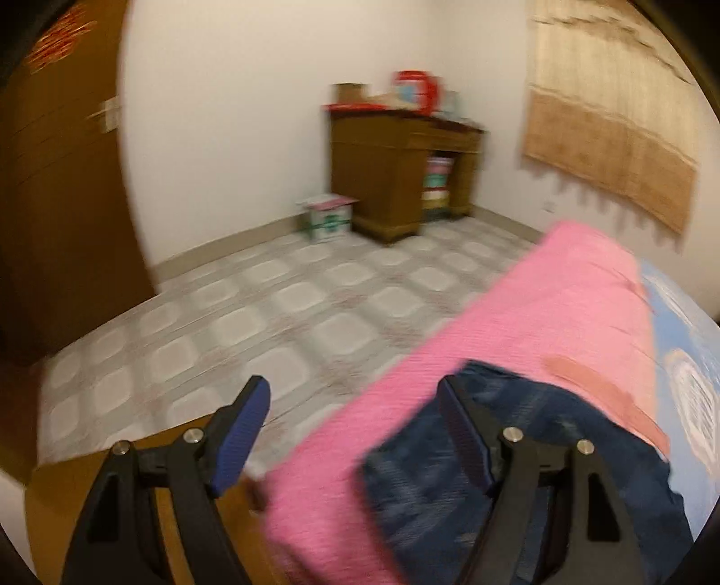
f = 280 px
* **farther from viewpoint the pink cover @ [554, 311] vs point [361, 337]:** Point [361, 337].
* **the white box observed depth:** 154.9 cm.
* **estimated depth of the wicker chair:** Not in frame.
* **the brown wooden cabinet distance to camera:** 134.8 cm.
